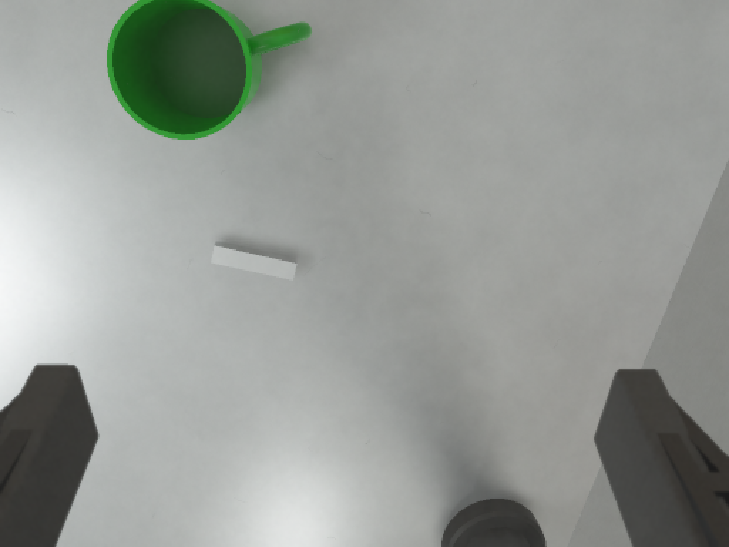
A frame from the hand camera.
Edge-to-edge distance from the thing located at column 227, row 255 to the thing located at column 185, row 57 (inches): 3.4 inches
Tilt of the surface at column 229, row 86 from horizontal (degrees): 0 degrees
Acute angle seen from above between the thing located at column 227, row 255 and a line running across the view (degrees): 14 degrees
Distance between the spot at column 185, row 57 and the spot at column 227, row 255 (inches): 5.4 inches
